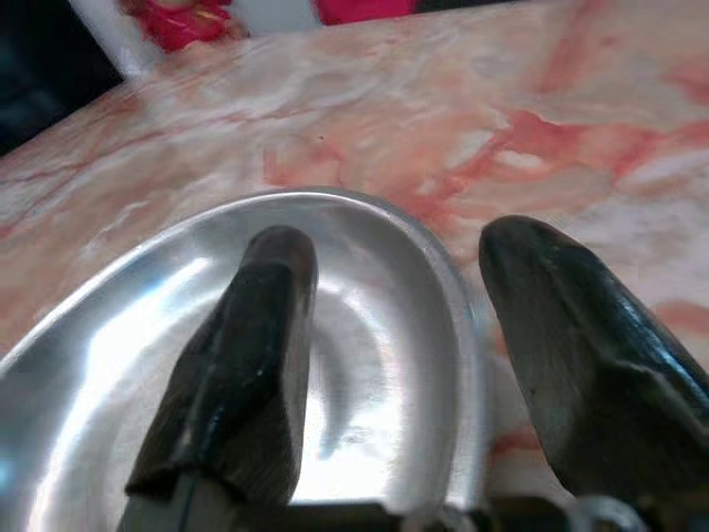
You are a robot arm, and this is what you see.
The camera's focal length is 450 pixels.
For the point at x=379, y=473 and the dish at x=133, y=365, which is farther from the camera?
dish at x=133, y=365

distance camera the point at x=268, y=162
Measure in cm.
32.6

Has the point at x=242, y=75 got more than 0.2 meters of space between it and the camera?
Yes

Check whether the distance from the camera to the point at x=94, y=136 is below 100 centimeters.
Yes

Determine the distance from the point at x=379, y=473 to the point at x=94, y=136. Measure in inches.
23.5

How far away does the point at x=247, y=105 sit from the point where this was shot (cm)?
43.9

